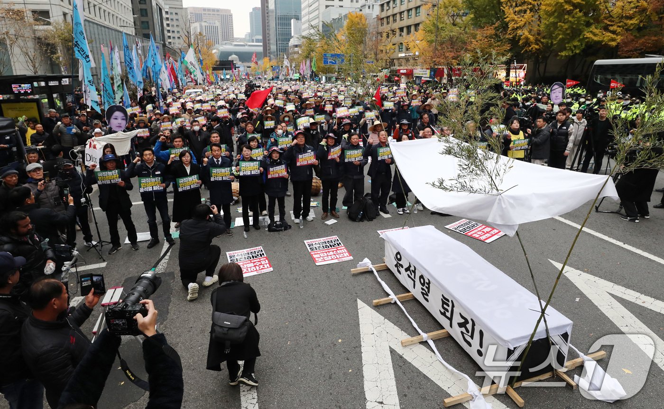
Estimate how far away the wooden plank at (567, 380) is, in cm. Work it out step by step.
Opposite edges: (555, 370), (577, 387)
Physical size: about 31.9 cm
Size in the image = sqrt((577 - 555)^2 + (387 - 370)^2) = 28 px
Focal length: about 380 px
Distance = focal length * physical size / size in the image = 380 * 31.9 / 28 = 432.9 cm
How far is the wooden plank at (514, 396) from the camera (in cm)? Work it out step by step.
Opposite edges: (506, 387), (523, 406)
Physical size: about 28.0 cm
Size in the image = sqrt((523 - 506)^2 + (406 - 387)^2) = 25 px
Distance = focal length * physical size / size in the image = 380 * 28.0 / 25 = 425.6 cm
